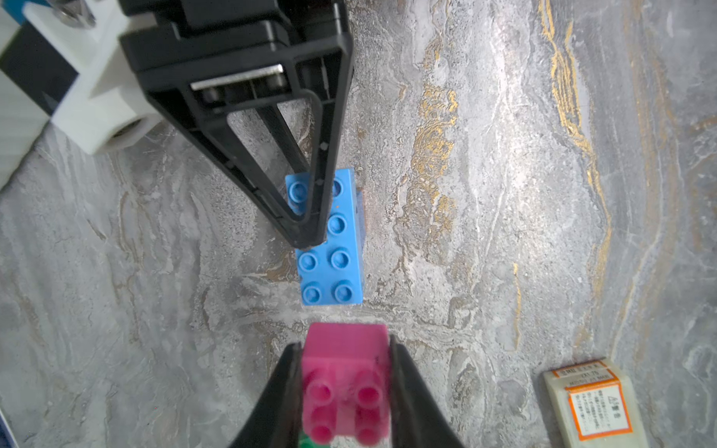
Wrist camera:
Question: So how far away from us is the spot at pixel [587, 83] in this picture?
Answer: Roughly 17.0 centimetres from the viewpoint.

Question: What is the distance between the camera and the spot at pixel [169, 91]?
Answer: 7.8 centimetres, roughly.

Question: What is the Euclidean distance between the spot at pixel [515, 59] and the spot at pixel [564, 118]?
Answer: Approximately 4.9 centimetres.

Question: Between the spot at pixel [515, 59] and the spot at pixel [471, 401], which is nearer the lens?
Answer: The spot at pixel [515, 59] is the nearer one.

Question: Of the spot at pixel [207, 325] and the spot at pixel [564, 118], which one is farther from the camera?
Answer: The spot at pixel [207, 325] is further.

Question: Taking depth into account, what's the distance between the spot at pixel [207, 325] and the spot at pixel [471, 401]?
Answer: Looks like 23.9 centimetres.

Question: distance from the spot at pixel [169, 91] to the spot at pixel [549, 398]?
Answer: Roughly 30.8 centimetres in a straight line.

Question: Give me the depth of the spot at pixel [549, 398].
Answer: Somewhere near 22.0 centimetres.

